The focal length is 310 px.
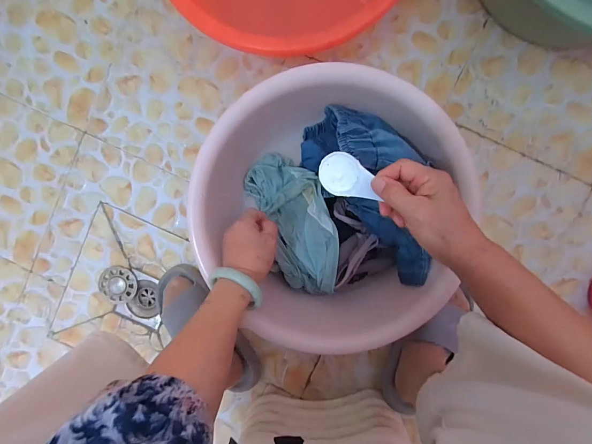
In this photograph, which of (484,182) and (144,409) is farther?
(484,182)

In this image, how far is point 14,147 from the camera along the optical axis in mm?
606

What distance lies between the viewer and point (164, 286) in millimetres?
594

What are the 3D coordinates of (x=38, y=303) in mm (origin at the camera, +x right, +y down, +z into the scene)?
(-520, 164, 625)

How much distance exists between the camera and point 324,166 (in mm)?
360

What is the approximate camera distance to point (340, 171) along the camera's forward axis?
36.1cm

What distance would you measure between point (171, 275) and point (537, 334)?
555 millimetres

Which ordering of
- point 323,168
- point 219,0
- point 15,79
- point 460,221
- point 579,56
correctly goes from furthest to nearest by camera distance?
point 15,79 → point 579,56 → point 219,0 → point 323,168 → point 460,221

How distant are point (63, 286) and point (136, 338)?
179 millimetres

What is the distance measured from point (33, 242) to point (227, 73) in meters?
0.507

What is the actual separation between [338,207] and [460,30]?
1.203 ft

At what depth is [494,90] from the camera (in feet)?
1.742

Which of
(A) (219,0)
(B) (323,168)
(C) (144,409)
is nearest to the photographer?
(C) (144,409)

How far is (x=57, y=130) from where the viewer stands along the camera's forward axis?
23.55 inches

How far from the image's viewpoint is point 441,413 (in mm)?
263

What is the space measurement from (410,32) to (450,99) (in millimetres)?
134

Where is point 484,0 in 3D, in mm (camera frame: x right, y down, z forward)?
(314, -370, 516)

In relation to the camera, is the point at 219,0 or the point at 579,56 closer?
the point at 219,0

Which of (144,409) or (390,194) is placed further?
(390,194)

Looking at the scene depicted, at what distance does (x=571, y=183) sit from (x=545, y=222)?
76mm

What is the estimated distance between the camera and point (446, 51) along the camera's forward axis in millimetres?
528

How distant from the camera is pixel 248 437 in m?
0.523

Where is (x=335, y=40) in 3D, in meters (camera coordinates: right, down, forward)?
(0.056, -0.254, 0.434)
